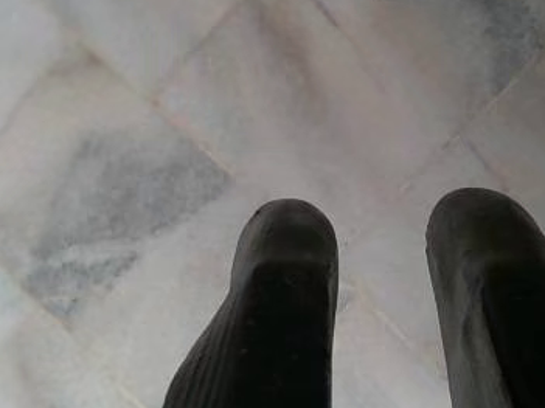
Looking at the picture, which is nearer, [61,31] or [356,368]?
[356,368]

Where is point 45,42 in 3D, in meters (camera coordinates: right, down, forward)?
(-0.254, -0.184, 0.751)

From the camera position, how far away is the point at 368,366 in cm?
63.6

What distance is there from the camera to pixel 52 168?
2.406 ft

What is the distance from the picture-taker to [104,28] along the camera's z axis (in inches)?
28.95

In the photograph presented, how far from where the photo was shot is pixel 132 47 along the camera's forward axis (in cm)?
72.5

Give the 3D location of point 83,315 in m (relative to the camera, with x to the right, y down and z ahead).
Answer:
(-0.201, 0.119, 0.710)

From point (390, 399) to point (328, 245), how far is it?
57.3 cm

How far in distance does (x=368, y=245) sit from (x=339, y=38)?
0.733 ft

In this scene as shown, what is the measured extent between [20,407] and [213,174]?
0.33m

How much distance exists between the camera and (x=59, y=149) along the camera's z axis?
0.73 metres

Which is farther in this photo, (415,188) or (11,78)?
(11,78)

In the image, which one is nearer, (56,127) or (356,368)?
(356,368)

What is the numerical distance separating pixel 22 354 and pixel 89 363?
78 millimetres

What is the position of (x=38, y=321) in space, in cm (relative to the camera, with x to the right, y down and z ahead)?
(-25.1, 12.7, 72.1)

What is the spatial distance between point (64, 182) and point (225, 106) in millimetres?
198

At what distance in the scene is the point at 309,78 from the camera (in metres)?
0.68

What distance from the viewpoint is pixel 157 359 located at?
687 millimetres

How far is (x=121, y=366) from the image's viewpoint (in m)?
0.69

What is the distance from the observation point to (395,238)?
0.64 meters

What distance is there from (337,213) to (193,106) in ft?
0.64
